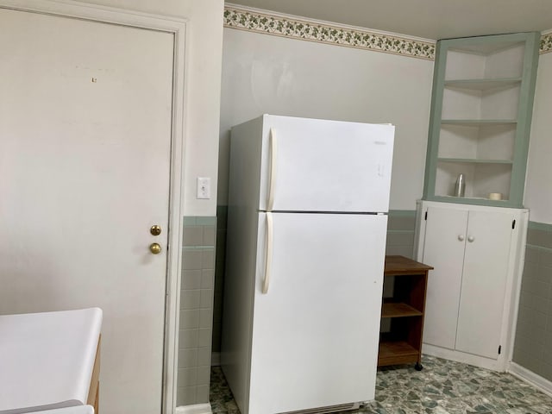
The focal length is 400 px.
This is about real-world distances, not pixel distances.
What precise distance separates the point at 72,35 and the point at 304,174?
124cm

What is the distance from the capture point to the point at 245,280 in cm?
216

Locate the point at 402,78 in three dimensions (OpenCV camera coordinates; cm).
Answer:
(94, -96, 296)

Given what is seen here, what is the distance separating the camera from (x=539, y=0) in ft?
7.23

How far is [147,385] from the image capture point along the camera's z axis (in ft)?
6.82

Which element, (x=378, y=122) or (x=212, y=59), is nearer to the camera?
(x=212, y=59)

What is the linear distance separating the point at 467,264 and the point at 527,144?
922 millimetres

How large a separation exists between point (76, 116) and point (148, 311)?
101 centimetres

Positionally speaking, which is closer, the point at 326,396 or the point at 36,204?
the point at 36,204

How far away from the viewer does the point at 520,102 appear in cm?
272

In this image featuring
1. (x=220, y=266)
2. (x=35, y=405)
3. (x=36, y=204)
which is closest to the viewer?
(x=35, y=405)

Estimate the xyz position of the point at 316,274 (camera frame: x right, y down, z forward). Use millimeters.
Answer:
(215, 356, 2088)

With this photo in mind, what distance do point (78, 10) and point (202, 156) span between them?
0.84 meters

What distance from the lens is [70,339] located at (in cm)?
107

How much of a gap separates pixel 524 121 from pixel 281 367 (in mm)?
2280

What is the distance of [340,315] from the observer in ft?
7.07

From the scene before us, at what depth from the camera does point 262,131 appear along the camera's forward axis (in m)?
1.93

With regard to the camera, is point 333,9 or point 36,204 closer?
point 36,204

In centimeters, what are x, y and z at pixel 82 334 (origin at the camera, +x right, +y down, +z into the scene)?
(-54, 35, 110)

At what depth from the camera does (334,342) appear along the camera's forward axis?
2158 mm

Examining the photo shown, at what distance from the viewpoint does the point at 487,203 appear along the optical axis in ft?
9.20

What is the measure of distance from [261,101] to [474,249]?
1827 millimetres

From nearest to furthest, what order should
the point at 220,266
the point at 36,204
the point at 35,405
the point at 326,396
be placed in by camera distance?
the point at 35,405, the point at 36,204, the point at 326,396, the point at 220,266
